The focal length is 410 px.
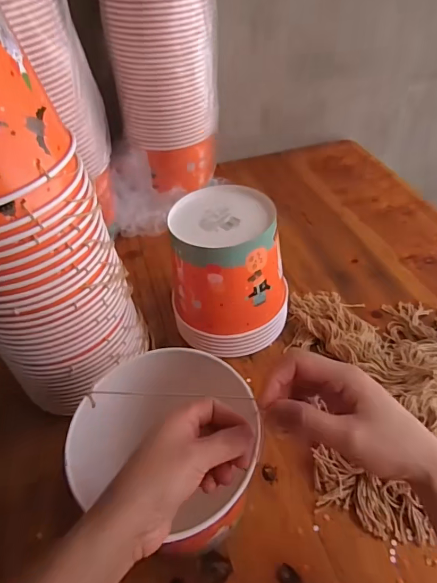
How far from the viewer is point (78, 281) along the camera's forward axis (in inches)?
15.73

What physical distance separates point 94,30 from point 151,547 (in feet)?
2.44

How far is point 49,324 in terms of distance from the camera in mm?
410

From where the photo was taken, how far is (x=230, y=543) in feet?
1.34

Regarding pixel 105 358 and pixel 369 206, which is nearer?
pixel 105 358

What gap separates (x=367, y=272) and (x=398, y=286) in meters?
0.05

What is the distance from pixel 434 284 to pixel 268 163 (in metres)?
0.46

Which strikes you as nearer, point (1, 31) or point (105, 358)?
point (1, 31)

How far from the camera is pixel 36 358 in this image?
440mm

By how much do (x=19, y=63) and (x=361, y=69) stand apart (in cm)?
80.9

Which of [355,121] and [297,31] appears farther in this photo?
[355,121]

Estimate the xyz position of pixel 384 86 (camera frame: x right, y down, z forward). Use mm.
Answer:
(379, -471, 931)

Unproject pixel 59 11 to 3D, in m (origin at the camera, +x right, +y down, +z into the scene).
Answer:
(-0.200, -0.351, 0.512)

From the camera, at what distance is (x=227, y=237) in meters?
0.47

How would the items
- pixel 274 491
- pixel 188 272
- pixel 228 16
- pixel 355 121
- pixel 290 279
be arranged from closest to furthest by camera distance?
1. pixel 274 491
2. pixel 188 272
3. pixel 290 279
4. pixel 228 16
5. pixel 355 121

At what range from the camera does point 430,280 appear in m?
0.63

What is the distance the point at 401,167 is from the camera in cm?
108.6

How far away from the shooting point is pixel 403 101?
3.165 feet

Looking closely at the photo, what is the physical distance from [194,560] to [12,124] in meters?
0.41

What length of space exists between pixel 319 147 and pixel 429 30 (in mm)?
319

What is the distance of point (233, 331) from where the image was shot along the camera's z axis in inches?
20.66

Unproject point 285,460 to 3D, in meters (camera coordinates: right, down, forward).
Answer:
(0.074, 0.184, 0.456)

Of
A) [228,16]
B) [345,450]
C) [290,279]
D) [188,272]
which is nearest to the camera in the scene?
[345,450]
